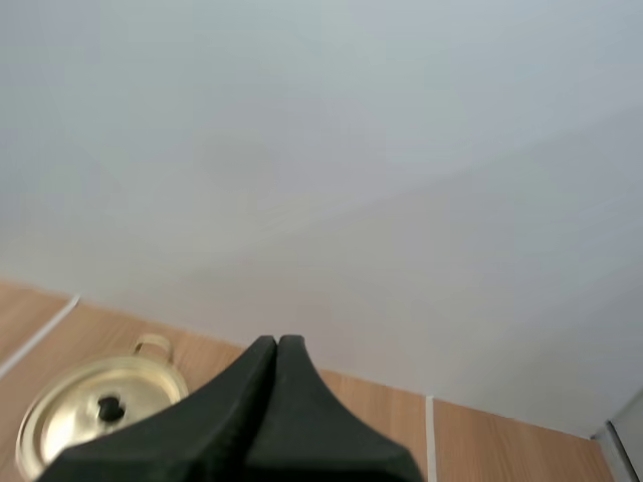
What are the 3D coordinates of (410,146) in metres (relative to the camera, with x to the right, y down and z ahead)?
(0.090, -0.103, 0.406)

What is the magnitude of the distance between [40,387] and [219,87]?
1.552 ft

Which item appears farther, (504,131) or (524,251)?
(524,251)

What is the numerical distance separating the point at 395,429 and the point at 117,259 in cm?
48.6

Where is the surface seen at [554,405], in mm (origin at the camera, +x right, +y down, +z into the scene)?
(343, 239, 575)

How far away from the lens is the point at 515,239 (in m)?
0.441

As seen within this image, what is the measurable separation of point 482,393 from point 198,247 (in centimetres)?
47.6

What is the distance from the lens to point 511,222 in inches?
16.94

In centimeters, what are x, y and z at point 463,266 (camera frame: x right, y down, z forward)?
(17.0, 2.6, 47.4)

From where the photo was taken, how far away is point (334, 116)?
0.405 metres

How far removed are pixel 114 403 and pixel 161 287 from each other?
20.8 centimetres

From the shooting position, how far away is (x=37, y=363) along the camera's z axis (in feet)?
1.832

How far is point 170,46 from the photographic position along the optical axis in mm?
396

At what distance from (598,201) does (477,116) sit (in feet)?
0.518

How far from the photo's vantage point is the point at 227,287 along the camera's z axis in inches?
22.59

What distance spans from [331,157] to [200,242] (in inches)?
8.94

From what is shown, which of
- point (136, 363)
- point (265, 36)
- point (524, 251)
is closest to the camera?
point (265, 36)

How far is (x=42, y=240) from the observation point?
1.965 ft

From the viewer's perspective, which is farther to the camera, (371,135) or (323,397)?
(371,135)

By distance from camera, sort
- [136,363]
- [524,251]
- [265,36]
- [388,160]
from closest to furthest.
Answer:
[265,36] → [388,160] → [524,251] → [136,363]

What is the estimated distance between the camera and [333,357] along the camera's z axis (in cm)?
61.3

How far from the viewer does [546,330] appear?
1.651 ft

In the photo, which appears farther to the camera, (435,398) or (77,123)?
(435,398)
